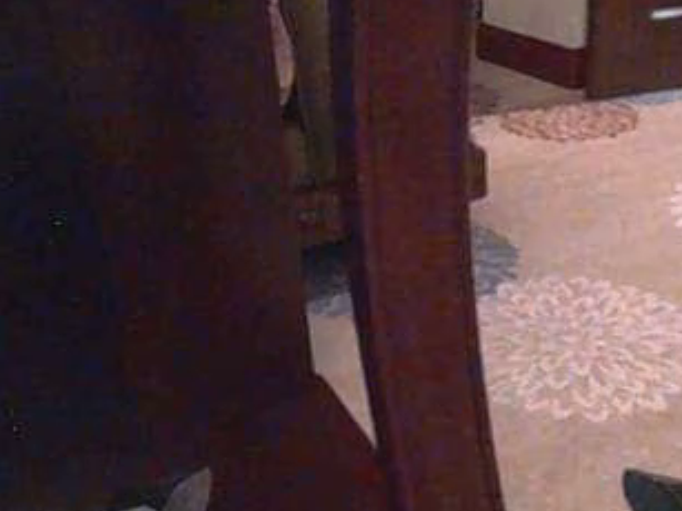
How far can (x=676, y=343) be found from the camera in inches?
41.50

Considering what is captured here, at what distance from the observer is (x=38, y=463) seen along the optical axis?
766 millimetres

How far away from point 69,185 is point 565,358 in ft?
2.032

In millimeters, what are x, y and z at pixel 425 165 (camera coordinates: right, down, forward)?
(45, -47, 460)

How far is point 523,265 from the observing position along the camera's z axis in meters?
1.266

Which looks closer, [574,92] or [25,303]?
[25,303]

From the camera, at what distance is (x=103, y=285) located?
77.1 centimetres

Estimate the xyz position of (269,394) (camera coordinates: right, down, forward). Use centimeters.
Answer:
(-7.2, 14.3, 89.3)

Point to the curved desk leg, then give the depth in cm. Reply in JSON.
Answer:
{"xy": [420, 192], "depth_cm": 46.6}

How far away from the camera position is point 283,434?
0.854m

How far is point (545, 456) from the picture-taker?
895 millimetres

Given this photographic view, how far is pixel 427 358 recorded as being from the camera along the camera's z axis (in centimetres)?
50.2

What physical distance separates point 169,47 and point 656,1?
4.755 ft

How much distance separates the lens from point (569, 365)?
103.5 centimetres

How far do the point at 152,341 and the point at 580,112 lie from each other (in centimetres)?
132.0

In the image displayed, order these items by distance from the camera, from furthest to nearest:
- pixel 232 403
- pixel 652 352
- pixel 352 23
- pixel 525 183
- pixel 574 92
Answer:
pixel 574 92, pixel 525 183, pixel 652 352, pixel 232 403, pixel 352 23

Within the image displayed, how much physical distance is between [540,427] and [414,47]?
0.613 meters

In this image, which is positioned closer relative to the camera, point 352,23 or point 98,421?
point 352,23
